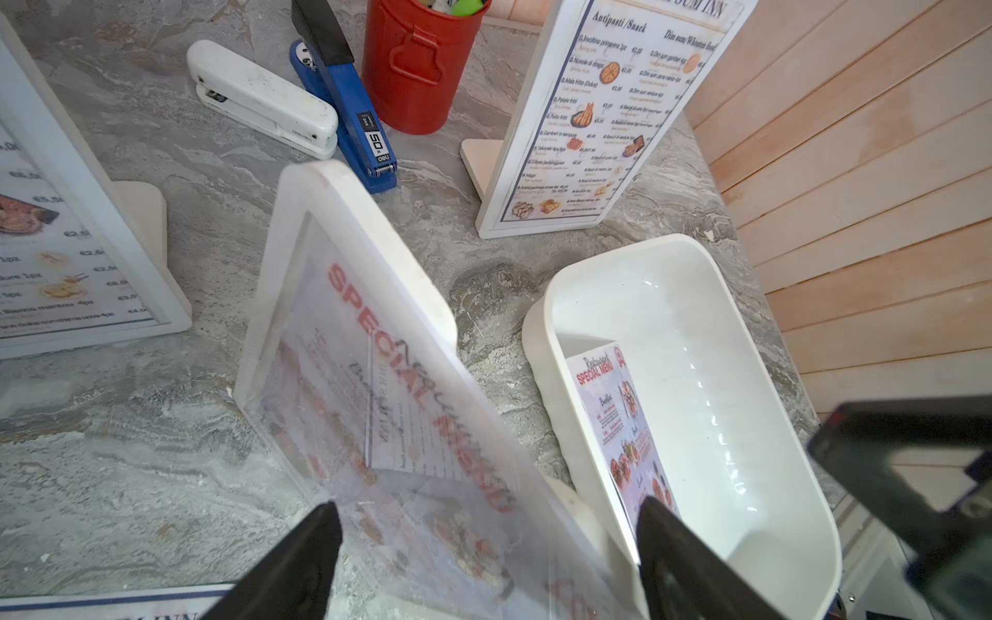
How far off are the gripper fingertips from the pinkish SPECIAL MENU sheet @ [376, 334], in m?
0.055 meters.
